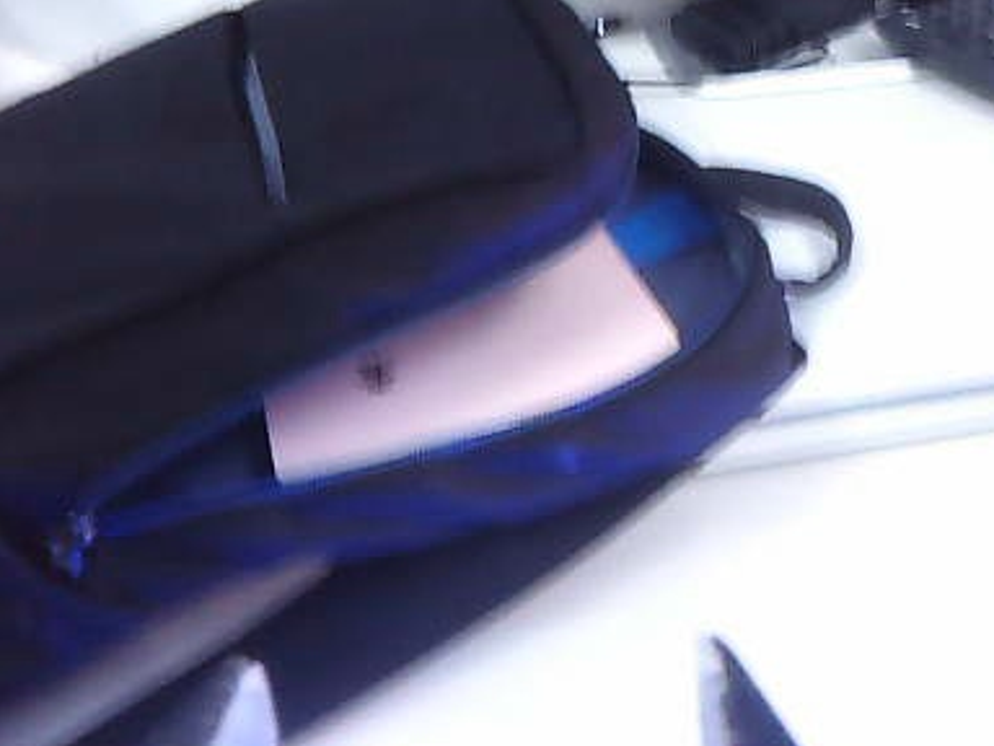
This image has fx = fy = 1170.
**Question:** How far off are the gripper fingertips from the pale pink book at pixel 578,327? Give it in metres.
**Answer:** 0.383 m from the fingertips.

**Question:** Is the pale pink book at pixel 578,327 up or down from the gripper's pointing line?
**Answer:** The gripper should go down.

